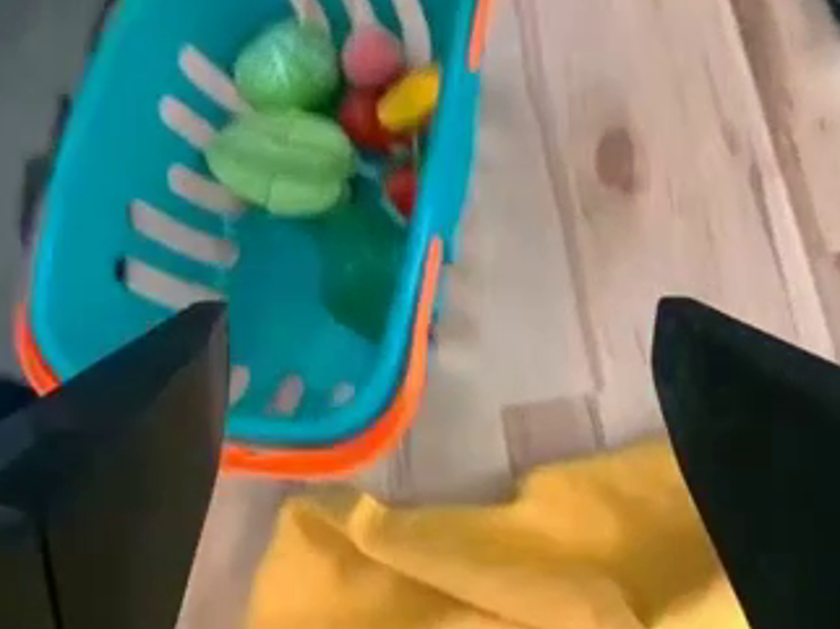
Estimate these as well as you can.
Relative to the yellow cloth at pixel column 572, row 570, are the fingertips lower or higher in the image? Higher
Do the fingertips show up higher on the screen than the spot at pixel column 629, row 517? Yes
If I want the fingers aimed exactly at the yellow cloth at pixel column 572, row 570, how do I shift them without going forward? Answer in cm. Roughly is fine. 6 centimeters right / 19 centimeters down
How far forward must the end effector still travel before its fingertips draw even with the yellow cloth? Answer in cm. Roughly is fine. Around 15 centimeters
